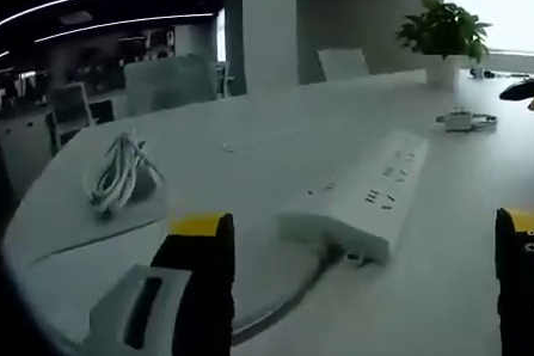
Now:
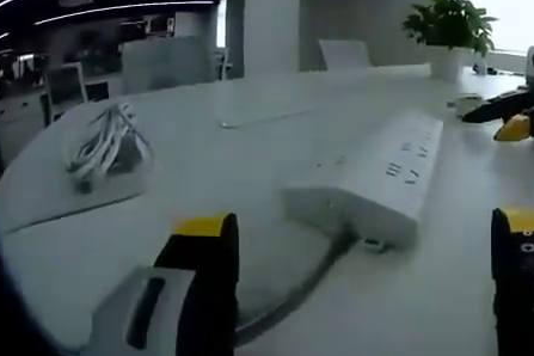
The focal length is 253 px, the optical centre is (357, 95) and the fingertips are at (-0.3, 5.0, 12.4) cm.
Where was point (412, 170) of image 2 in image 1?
[389, 195]
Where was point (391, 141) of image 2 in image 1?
[376, 164]
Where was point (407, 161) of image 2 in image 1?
[386, 187]
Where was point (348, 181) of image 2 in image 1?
[335, 206]
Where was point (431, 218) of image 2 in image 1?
[406, 240]
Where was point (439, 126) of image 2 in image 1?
[424, 145]
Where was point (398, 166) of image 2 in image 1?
[377, 192]
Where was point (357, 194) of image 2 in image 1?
[341, 220]
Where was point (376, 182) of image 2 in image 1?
[358, 208]
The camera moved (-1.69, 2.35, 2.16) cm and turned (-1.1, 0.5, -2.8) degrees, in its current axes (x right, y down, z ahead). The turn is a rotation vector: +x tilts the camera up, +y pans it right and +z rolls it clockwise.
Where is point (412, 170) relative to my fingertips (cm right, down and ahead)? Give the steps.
In image 1: (389, 195)
Lens distortion: small
With the camera's turn undone = (389, 195) rotated by (1.1, -0.5, 2.8) degrees = (382, 191)
Parallax in x = 382 − 412 = -30 px
Pixels from centre = 382 − 357 = 25 px
Depth = (focal length × move right − pixels from centre × move ahead) ÷ parallax = (253 × (-1.69) − 25 × 2.16) ÷ (-30) = (-427.57 − 54) ÷ (-30) = -481.57 ÷ (-30) = 16.1 cm
Right of the camera ≈ 3.7 cm
Down from the camera ≈ 5.0 cm
From the fingertips = (right, down, depth) − fingertips = (3.7, 5.0, 16.1) − (-0.3, 5.0, 12.4) = (4.0, 0.0, 3.7) cm
Between the fingers? no
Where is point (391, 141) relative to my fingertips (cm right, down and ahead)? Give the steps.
In image 1: (376, 164)
Lens distortion: small
With the camera's turn undone = (376, 164) rotated by (1.1, -0.5, 2.8) degrees = (370, 160)
Parallax in x = 370 − 391 = -21 px
Pixels from centre = 370 − 357 = 13 px
Depth = (focal length × move right − pixels from centre × move ahead) ÷ parallax = (253 × (-1.69) − 13 × 2.16) ÷ (-21) = (-427.57 − 28.08) ÷ (-21) = -455.65 ÷ (-21) = 21.7 cm
Right of the camera = (x − centre x) × depth ÷ focal length = (391 − 357) × 21.7 ÷ 253 = 2.9 cm
Down from the camera = (y − centre y) × depth ÷ focal length = (141 − 95) × 21.7 ÷ 253 = 3.9 cm
From the fingertips = (right, down, depth) − fingertips = (2.9, 3.9, 21.7) − (-0.3, 5.0, 12.4) = (3.2, -1.1, 9.3) cm
Between the fingers? no
